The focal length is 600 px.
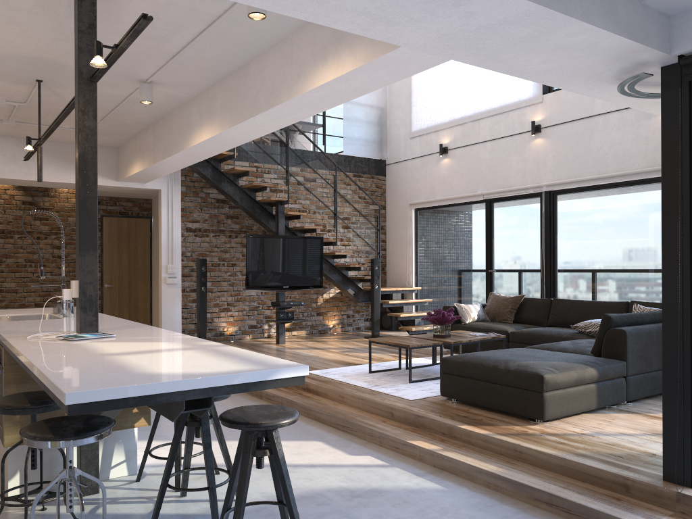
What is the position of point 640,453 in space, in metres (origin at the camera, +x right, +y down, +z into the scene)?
(1.67, 1.05, 3.40)

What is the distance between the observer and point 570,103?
24.5 ft

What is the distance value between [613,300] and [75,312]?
5814mm

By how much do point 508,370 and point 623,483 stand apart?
128cm

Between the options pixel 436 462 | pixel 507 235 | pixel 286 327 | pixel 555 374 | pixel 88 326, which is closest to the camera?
pixel 88 326

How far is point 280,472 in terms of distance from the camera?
258 centimetres

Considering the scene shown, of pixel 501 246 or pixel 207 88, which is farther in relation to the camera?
pixel 501 246

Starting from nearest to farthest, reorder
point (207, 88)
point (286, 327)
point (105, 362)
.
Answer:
point (105, 362) → point (207, 88) → point (286, 327)

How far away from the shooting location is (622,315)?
4792 mm

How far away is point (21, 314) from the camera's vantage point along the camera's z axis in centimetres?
481

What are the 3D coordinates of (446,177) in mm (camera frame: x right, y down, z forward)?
(1552, -1412, 9265)

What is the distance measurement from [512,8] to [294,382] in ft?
5.36

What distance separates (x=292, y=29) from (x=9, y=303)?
6891mm

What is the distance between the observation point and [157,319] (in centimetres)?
971

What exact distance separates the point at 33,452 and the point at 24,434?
78 centimetres

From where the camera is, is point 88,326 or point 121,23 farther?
point 121,23

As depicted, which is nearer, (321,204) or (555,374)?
(555,374)

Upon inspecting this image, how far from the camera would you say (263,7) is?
7.45 ft

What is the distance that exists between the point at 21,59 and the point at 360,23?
3.36 metres

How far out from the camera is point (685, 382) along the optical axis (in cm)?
289

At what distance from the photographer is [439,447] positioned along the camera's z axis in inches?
152

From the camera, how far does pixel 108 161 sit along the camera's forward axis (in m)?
7.85

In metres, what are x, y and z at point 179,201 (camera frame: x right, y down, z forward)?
(-2.33, -0.95, 8.40)
